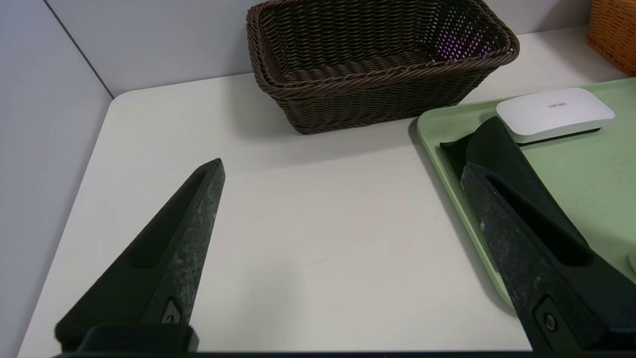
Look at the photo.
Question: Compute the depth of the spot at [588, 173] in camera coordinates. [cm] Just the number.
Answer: 35.6

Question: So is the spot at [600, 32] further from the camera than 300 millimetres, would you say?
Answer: Yes.

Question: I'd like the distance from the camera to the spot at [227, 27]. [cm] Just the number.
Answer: 45.6

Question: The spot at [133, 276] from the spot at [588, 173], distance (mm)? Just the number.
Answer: 450

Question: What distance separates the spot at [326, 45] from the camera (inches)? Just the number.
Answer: 18.9

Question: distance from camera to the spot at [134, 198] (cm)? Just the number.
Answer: 37.7

